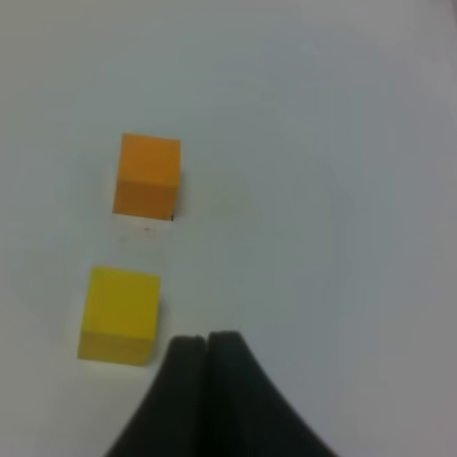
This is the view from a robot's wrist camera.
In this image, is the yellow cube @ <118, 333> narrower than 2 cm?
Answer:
no
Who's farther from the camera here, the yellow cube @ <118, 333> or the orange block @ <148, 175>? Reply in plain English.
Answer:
The more distant is the orange block.
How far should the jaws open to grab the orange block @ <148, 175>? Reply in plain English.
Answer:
Probably around 4.1 cm.
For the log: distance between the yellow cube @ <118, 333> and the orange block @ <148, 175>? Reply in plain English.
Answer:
Close to 11.2 cm.
